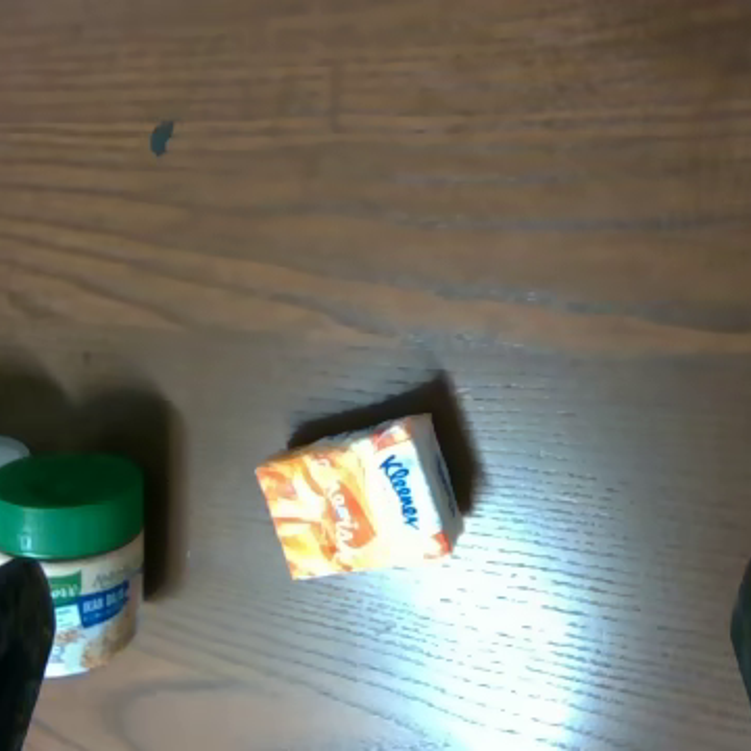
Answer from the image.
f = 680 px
### gripper has to go left to reach the green lid? (yes/no)
yes

### How far ahead of the fingertips, in the direction they point, is the orange packet? Round it.
14 cm

### After a 10 cm push forward along its pointing axis, is the end effector still shy of the green lid? (yes/no)
yes

### What lateral offset separates the orange packet from the gripper's fingertips? Round it.
left by 1 cm

